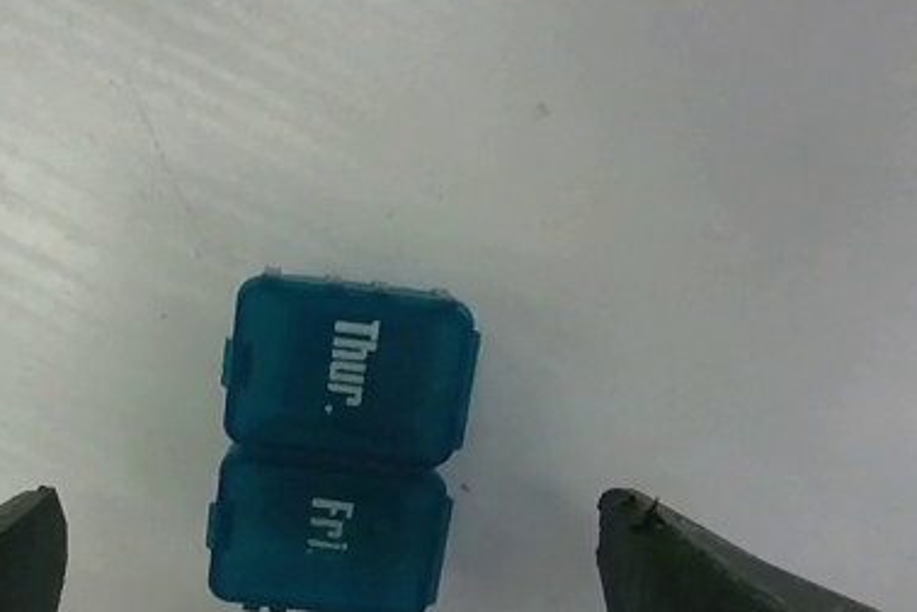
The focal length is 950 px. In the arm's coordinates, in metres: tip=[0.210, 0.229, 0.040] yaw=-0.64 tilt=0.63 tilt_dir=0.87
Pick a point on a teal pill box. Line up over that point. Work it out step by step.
Teal pill box: pixel (343, 443)
Going straight down, the gripper lands at: (328, 488)
Error right in the picture ~ 0.003 m
Error up in the picture ~ 0.008 m
Picture right, in the arm's axes = (cos(yaw), sin(yaw)) = (cos(-0.64), sin(-0.64)) = (0.802, -0.597)
Picture up, in the arm's axes = (-sin(yaw), cos(yaw)) = (0.597, 0.802)
Move = error right * picture right + error up * picture up = 0.003 * (0.802, -0.597) + 0.008 * (0.597, 0.802) = (0.007, 0.005) m
Goal = tip + move = (0.210, 0.229) + (0.007, 0.005) = (0.217, 0.234) m
Length of the move = sqrt(0.007**2 + 0.005**2) = 0.009 m
Lined up before the move (within 0.02 m)? 0.009 < 0.02, so yes
